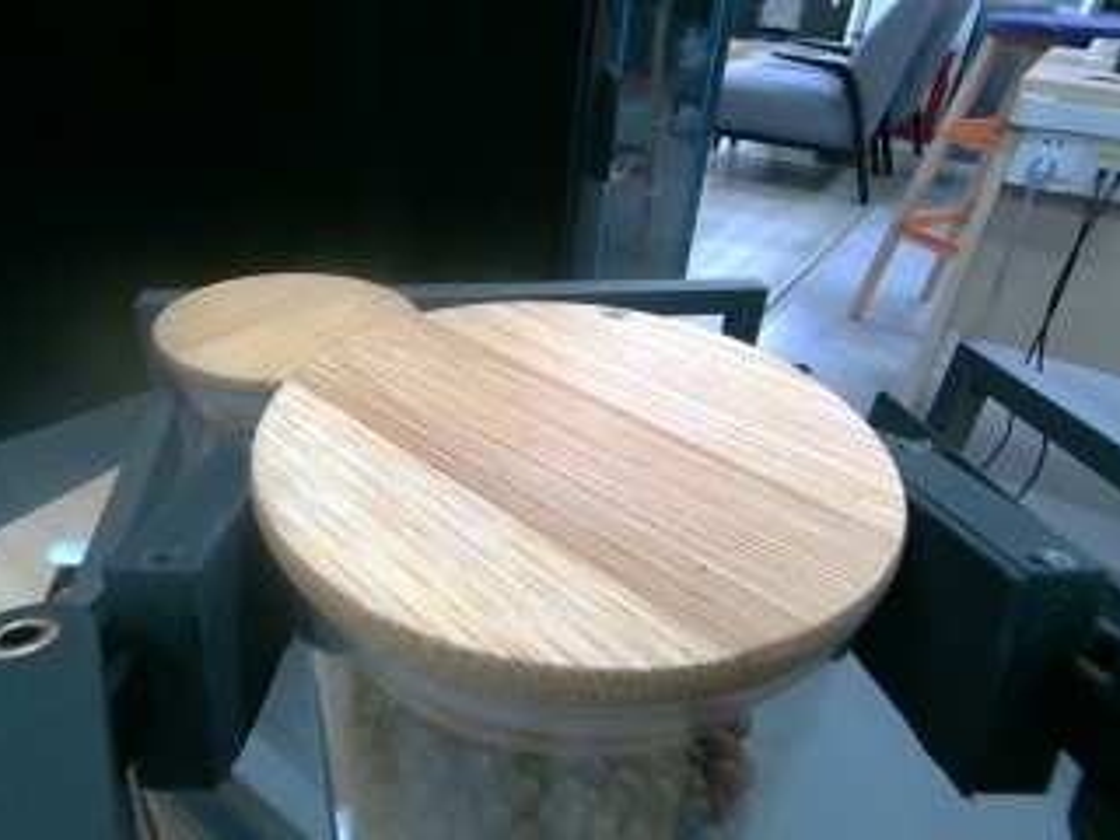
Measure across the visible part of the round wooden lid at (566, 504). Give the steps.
Real span ≈ 6.1 cm
Edges: (254, 477), (899, 533)
Apparent span = sqrt((899 - 254)^2 + (533 - 477)^2) = 647 px
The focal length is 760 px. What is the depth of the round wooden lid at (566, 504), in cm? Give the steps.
Depth = focal length * real span / apparent span = 760 * 6.1 / 647 = 7.2 cm
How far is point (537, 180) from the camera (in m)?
1.287
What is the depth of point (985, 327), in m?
1.399
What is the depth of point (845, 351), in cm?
213.0
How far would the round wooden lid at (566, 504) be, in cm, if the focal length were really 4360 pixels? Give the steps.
Depth = focal length * real span / apparent span = 4360 * 6.1 / 647 = 41.1 cm
